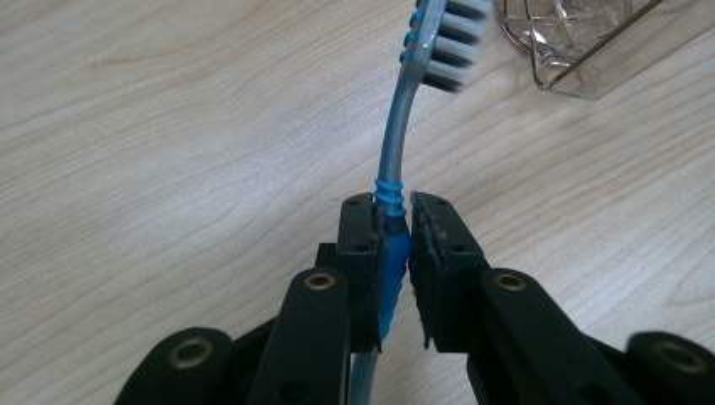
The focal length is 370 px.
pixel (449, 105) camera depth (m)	0.171
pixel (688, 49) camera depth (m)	0.176
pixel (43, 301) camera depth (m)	0.152
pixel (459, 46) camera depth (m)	0.081
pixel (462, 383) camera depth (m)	0.146
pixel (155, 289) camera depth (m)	0.153
